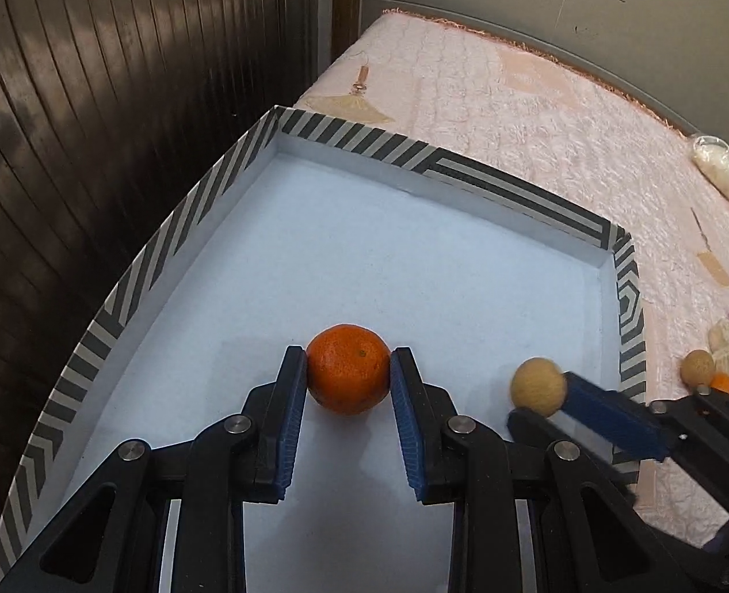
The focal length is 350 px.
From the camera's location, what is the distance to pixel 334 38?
0.519 m

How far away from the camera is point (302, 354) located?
11.8 cm

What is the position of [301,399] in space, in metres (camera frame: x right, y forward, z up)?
(-0.019, 0.104, -0.032)

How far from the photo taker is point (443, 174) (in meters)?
0.184

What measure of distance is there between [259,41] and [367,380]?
1.516 ft

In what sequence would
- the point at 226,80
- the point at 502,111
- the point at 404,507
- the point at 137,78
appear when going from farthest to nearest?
the point at 226,80
the point at 502,111
the point at 137,78
the point at 404,507

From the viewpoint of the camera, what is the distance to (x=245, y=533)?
4.32 inches

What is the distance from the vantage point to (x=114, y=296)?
11.4cm

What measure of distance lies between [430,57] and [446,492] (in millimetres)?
401

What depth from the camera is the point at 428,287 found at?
0.173 m

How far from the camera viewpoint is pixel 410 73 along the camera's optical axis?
294 mm

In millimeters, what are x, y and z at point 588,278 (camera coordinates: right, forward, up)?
(139, 187, 9)

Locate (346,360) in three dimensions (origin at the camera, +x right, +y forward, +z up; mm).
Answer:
(-6, 119, -22)

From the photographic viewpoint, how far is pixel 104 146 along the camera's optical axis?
8.42 inches

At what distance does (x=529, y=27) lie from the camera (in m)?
0.466

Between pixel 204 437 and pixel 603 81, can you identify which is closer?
pixel 204 437

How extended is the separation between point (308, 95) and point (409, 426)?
0.883ft

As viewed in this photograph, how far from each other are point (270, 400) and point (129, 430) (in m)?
0.087

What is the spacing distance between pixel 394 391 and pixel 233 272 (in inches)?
3.95

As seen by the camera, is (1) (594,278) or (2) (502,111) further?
(2) (502,111)

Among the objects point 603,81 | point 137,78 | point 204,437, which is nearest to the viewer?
point 204,437

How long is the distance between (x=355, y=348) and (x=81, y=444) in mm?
130
